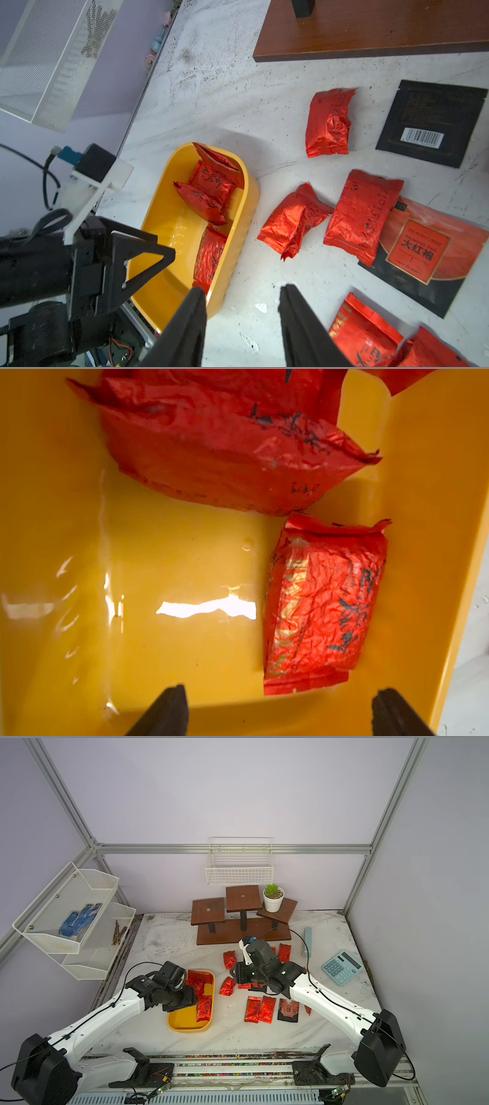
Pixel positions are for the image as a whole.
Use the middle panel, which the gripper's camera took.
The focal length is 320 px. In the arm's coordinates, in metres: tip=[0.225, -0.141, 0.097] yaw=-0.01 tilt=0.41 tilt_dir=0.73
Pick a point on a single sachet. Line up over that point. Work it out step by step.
Single sachet: at (321, 600)
Where the gripper would land: (239, 597)
Offset right in the image ~ 0.036 m
Offset up in the image ~ 0.005 m
Image right, in the arm's axes = (cos(yaw), sin(yaw)) = (cos(-0.01), sin(-0.01)) = (1.000, -0.010)
Image up, in the arm's axes = (-sin(yaw), cos(yaw)) = (0.010, 1.000)
Move = offset right * image right + offset up * image up = 0.036 * (1.000, -0.010) + 0.005 * (0.010, 1.000) = (0.036, 0.005) m
Goal = tip + move = (0.225, -0.141) + (0.036, 0.005) = (0.261, -0.136) m
Length of the move = sqrt(0.036**2 + 0.005**2) = 0.036 m
Lined up already (within 0.02 m)? 0.036 >= 0.02, so no
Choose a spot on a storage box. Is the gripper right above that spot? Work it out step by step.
Storage box: at (47, 503)
Where the gripper would land: (239, 597)
Offset right in the image ~ -0.069 m
Offset up in the image ~ 0.055 m
Image right, in the arm's axes = (cos(yaw), sin(yaw)) = (cos(-0.01), sin(-0.01)) = (1.000, -0.010)
Image up, in the arm's axes = (-sin(yaw), cos(yaw)) = (0.010, 1.000)
Move = offset right * image right + offset up * image up = -0.069 * (1.000, -0.010) + 0.055 * (0.010, 1.000) = (-0.068, 0.056) m
Goal = tip + move = (0.225, -0.141) + (-0.068, 0.056) = (0.157, -0.085) m
Length of the move = sqrt((-0.068)**2 + 0.056**2) = 0.088 m
Lined up (within 0.02 m)? 0.088 >= 0.02, so no
